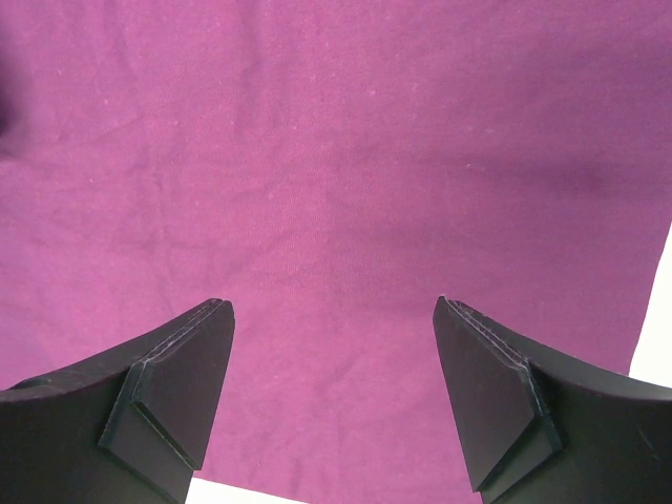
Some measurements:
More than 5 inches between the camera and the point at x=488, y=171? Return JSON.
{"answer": true}
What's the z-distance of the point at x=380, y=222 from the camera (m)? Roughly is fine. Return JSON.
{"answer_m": 0.25}
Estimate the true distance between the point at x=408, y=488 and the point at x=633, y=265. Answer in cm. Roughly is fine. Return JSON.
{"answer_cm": 23}
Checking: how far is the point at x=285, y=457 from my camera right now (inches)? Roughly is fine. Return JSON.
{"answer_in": 14}
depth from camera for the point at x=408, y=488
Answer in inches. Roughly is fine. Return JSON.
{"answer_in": 13}
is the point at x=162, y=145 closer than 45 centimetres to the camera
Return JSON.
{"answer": true}
